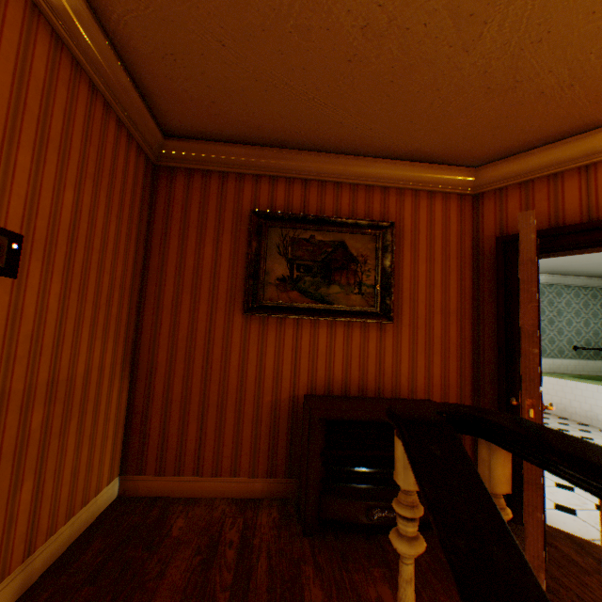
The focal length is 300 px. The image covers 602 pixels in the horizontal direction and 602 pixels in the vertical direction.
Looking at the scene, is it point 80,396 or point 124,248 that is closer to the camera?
point 80,396

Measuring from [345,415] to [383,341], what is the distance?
0.89m

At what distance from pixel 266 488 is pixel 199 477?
594 millimetres

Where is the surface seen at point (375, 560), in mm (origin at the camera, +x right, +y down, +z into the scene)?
(493, 1709, 1985)

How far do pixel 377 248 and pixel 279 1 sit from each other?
1919 mm

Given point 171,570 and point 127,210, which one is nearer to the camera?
point 171,570

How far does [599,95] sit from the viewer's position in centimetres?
208

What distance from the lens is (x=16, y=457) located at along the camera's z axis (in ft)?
4.98

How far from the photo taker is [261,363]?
9.11 ft

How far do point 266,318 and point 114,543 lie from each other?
6.24 feet

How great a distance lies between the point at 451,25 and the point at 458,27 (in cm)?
4

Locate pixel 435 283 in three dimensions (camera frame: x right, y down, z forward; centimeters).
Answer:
(134, -17, 299)

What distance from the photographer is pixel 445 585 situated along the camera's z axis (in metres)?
1.81

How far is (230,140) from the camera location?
2.81 meters

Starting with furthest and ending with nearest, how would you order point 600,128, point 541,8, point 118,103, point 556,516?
point 556,516 > point 600,128 > point 118,103 > point 541,8

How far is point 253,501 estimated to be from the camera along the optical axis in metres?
2.58

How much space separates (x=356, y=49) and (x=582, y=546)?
382cm

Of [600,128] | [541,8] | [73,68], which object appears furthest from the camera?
[600,128]

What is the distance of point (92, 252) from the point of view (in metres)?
2.02

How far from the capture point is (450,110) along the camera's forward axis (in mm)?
2291

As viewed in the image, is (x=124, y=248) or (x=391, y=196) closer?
(x=124, y=248)

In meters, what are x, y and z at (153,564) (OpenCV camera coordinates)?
(-0.90, 1.62, 1.84)

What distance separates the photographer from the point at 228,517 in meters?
2.34
